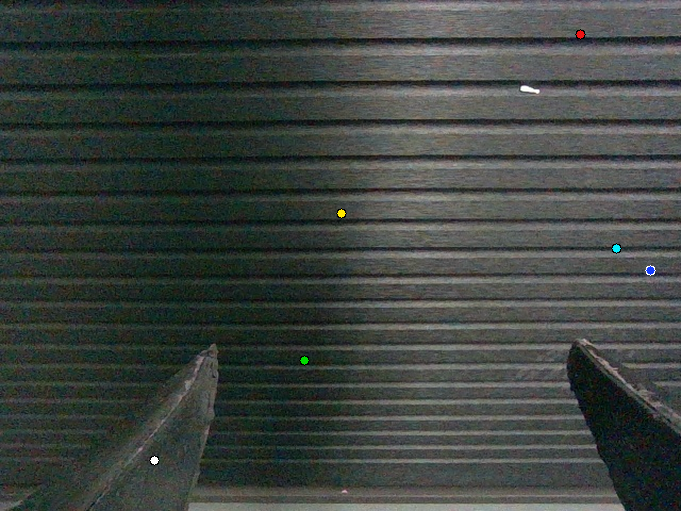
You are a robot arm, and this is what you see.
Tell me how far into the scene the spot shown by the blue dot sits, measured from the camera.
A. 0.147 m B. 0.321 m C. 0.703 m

B

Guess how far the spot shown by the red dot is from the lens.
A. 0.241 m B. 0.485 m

A

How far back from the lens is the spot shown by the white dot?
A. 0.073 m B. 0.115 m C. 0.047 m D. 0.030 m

A

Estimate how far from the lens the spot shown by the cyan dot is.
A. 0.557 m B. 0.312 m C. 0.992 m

B

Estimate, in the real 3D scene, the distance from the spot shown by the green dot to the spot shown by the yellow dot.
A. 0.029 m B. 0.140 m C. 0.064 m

B

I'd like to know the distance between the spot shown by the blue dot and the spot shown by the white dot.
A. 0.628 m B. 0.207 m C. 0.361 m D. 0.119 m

C

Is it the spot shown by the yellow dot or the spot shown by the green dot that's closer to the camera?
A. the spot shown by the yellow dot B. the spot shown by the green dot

A

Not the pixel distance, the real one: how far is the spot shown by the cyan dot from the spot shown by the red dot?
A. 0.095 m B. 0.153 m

B

